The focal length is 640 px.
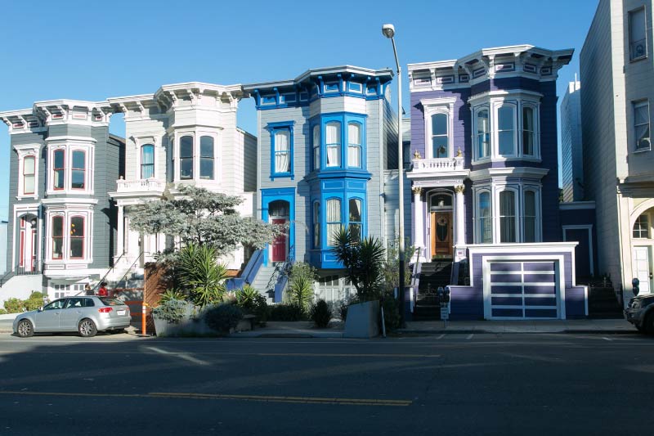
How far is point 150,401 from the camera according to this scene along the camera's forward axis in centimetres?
912

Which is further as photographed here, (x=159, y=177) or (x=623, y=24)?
(x=159, y=177)

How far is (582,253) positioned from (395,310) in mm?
11316

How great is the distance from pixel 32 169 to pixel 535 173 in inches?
993

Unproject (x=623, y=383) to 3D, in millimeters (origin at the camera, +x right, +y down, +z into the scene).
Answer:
(4418, 2462, 9570)

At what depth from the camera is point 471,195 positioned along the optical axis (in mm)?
27562

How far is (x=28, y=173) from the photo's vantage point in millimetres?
33781

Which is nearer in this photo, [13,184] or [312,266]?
[312,266]

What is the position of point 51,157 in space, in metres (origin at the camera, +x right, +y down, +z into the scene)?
(-13.83, -3.03, 32.19)

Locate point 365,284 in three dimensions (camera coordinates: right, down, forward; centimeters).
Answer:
(129, 220, 2128)

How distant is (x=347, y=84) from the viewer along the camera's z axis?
2833 centimetres

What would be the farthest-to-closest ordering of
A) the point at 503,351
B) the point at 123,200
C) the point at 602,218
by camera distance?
the point at 123,200 → the point at 602,218 → the point at 503,351

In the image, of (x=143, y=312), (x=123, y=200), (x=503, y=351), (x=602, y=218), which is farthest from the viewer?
(x=123, y=200)

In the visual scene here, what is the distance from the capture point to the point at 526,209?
88.1ft

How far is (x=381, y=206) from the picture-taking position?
28.5m

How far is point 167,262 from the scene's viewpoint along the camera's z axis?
963 inches

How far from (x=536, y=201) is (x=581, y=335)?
9783 millimetres

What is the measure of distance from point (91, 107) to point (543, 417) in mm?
29477

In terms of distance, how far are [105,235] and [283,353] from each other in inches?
855

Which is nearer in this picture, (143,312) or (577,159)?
(143,312)

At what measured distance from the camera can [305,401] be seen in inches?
348

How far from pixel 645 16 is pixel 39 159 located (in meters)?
28.6

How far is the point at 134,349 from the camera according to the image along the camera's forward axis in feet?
51.8
